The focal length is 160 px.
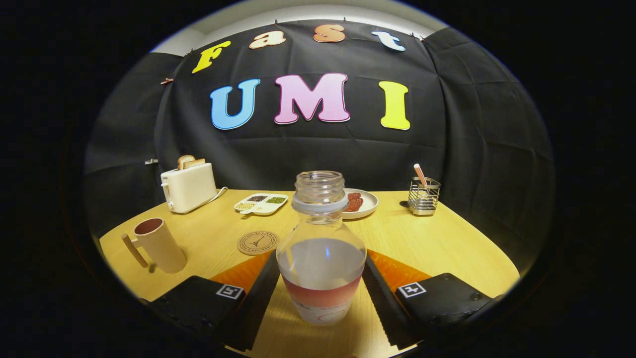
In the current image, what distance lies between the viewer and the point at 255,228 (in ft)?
1.129

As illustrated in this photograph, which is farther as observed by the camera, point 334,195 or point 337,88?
point 337,88

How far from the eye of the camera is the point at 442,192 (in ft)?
2.405

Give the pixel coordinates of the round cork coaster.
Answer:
(257, 243)

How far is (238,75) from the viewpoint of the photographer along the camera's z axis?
23.67 inches

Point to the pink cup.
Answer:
(158, 244)

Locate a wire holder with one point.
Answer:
(424, 196)

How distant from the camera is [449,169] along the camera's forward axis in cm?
67.5

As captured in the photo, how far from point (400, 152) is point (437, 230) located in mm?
501

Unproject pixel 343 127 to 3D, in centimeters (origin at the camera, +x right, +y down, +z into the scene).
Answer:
(9.6, -29.7, 68.0)

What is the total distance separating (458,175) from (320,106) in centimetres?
79.5

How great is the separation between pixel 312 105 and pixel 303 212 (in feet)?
2.316

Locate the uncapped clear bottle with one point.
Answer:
(321,248)

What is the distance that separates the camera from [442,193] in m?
0.733

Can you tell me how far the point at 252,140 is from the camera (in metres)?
0.706

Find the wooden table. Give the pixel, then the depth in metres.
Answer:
[437, 243], 0.262 metres

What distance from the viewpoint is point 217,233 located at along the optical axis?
31.1 cm

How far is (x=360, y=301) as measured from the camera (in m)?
0.158

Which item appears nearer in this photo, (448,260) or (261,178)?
(448,260)

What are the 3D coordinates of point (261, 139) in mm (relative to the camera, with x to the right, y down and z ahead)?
(-282, -249, 703)

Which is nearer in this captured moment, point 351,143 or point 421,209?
point 421,209

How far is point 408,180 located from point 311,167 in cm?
48.5

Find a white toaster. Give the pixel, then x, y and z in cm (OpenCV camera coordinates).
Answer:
(189,187), at (-45.6, 0.6, 42.4)
